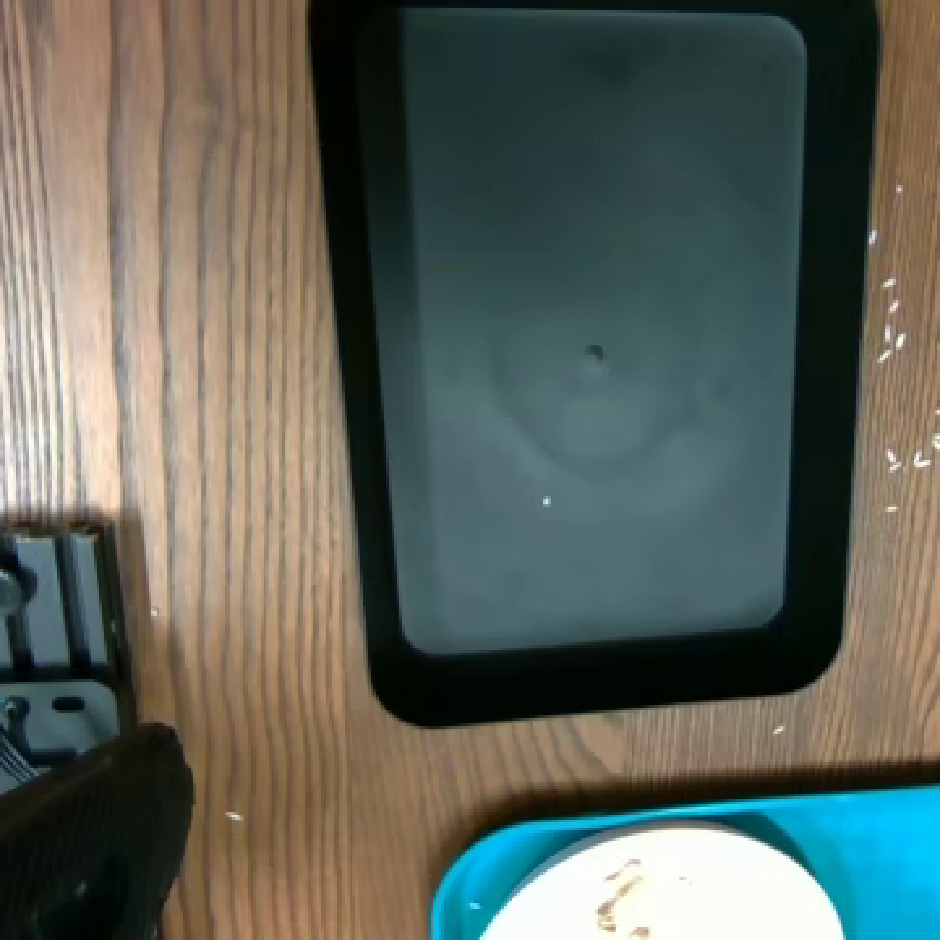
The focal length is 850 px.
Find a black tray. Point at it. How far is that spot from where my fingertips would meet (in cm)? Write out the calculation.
Where the fingertips would meet: at (591, 773), depth ≈ 9.5 cm
Black tray: at (599, 157), depth ≈ 31.6 cm
Ahead = object depth − fingertip depth = 31.6 − 9.5 = 22.1 cm
Right of the fingertips ≈ 0.1 cm
Down from the fingertips ≈ -15.1 cm
Straight-line distance = √(ahead² + right² + down²) = √(22.1² + 0.1² + (-15.1)²) = 26.8 cm
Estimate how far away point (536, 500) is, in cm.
34.6
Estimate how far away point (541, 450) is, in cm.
34.1
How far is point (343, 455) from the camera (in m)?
0.330
